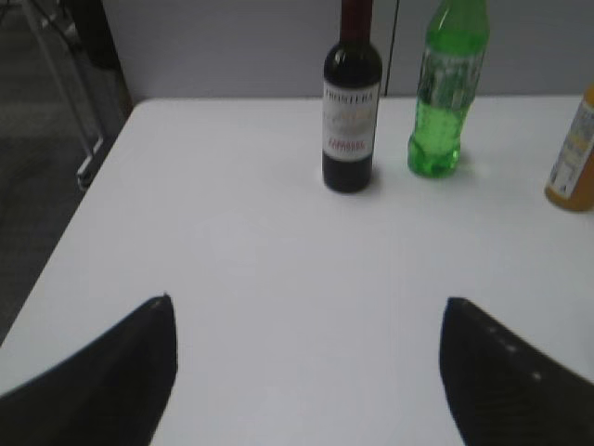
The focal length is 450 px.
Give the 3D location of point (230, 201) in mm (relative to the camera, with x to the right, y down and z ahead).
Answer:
(-88, -12, 581)

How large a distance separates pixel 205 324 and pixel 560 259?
1.206ft

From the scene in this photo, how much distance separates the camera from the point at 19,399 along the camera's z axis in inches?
2.86

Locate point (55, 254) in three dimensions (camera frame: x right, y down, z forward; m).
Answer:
(-0.283, 0.051, 0.532)

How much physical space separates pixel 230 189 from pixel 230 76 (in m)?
0.25

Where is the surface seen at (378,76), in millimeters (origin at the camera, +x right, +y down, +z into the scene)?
(84, -143, 487)

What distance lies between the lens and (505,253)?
0.49m

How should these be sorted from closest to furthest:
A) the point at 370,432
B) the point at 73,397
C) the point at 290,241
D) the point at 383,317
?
the point at 73,397 < the point at 370,432 < the point at 383,317 < the point at 290,241

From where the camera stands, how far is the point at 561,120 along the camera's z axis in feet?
2.19

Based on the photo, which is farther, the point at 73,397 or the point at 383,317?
the point at 383,317

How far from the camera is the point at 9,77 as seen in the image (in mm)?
2677

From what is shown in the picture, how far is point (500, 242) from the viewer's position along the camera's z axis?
0.50 m

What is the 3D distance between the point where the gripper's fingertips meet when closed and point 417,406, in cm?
29.8

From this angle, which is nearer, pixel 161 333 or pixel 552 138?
pixel 161 333

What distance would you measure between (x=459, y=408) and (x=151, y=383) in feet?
0.23

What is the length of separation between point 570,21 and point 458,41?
0.27 metres

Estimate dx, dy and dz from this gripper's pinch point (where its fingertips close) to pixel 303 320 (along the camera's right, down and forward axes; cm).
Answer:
(0.1, 7.4, 32.1)

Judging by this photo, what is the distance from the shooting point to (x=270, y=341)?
0.43 meters

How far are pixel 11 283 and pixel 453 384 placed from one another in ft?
5.57

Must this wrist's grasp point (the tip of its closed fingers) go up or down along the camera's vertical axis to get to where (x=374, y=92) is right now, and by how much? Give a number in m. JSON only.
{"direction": "up", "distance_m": 0.160}

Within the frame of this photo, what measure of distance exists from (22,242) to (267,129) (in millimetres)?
1341

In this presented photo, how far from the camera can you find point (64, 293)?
48.6 centimetres

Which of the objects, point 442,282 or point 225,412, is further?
point 442,282

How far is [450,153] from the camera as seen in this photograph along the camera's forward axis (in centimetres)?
57.1

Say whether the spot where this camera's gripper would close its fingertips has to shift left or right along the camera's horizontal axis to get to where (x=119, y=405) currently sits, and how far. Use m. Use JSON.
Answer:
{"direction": "left", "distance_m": 0.037}

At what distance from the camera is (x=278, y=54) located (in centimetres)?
72.1

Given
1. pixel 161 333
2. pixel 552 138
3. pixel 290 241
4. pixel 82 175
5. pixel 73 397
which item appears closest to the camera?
pixel 73 397
